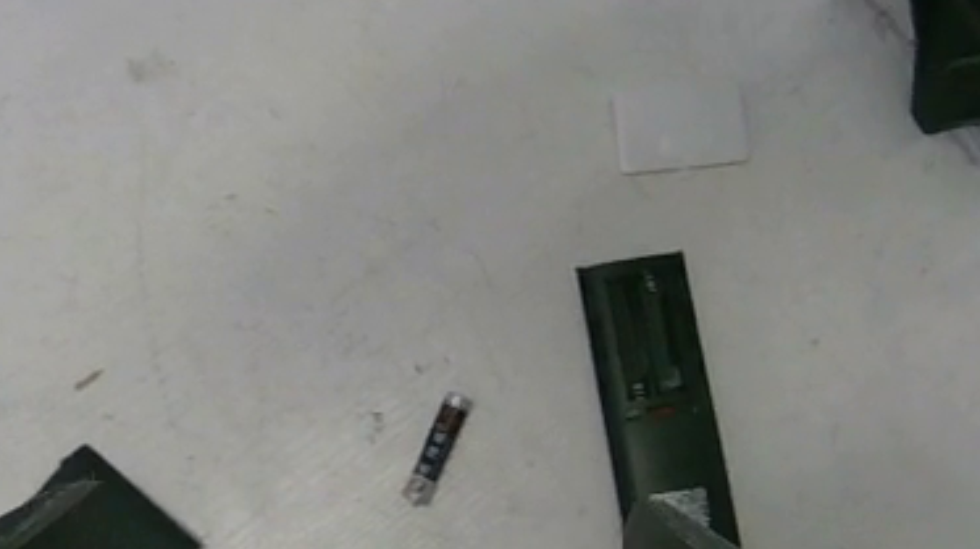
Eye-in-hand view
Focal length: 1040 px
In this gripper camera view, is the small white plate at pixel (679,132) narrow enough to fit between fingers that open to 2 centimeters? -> no
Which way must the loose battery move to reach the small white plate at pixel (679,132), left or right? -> right
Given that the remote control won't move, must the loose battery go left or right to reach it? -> right
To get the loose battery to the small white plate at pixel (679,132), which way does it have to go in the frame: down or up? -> up
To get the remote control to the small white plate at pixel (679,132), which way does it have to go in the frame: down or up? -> up
